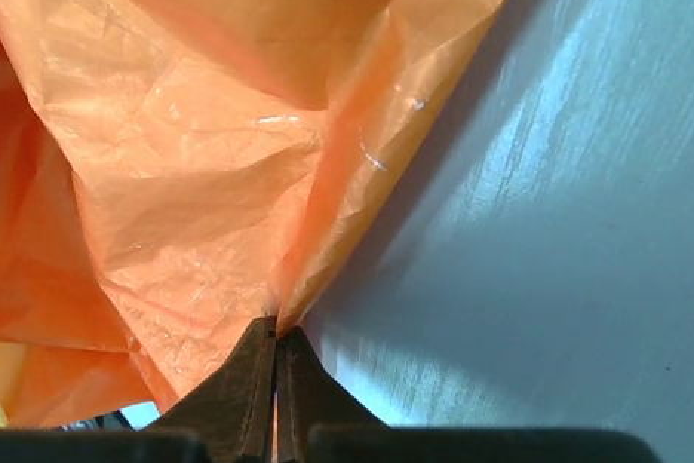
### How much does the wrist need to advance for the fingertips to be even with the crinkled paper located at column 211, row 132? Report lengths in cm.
2.3 cm

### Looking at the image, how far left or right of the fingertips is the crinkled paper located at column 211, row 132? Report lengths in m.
left 0.014 m

